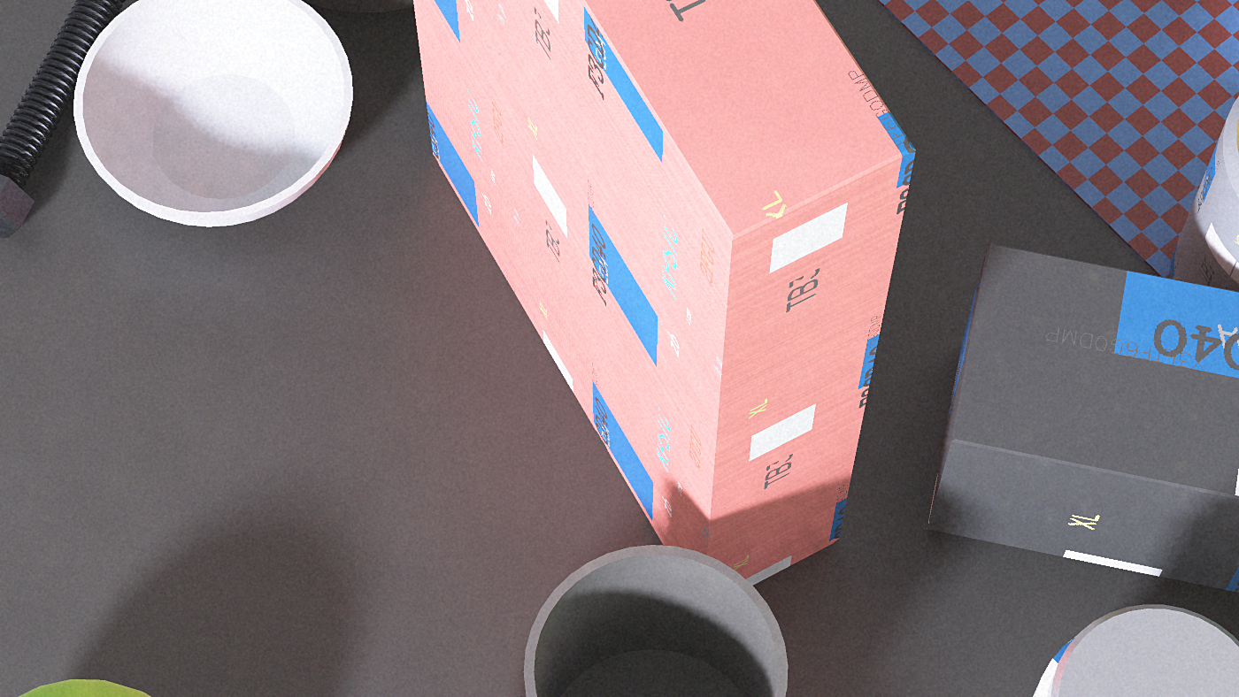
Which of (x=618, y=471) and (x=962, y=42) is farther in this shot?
(x=962, y=42)

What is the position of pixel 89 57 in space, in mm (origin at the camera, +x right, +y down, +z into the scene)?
(-186, -102, 982)

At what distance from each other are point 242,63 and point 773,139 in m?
0.37

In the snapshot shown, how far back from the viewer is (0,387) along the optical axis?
3.165 feet

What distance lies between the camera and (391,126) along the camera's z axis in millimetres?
1008

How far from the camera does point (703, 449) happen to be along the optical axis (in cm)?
81.8

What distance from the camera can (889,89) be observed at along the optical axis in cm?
101.4

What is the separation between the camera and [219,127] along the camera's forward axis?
3.290ft

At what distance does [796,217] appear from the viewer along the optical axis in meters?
0.69

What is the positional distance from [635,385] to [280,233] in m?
0.18

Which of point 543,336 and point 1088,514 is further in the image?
point 543,336

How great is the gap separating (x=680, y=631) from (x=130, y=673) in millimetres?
182

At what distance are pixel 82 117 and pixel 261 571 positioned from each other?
6.78 inches

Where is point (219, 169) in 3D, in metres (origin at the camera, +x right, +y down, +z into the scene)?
(-0.142, -0.064, 0.996)

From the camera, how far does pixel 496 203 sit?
936 mm

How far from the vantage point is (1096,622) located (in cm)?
80.9

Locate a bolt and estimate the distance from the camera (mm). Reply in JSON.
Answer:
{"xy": [46, 105], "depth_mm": 991}

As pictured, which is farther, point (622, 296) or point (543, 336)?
point (543, 336)
